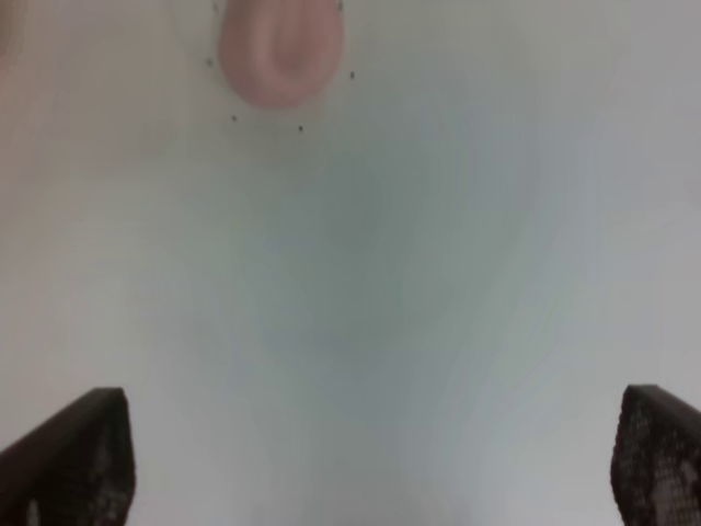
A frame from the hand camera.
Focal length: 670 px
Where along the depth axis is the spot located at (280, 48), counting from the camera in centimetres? 33.6 cm.
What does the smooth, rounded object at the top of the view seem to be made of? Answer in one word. Plastic
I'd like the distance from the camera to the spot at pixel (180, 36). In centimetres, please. 36.5 cm.
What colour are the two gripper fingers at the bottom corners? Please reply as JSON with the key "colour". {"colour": "black"}
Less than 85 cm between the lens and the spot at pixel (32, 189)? Yes.
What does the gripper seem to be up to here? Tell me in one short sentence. It seems to be moving over a pale surface near a rounded object, with nothing held in its fingers.
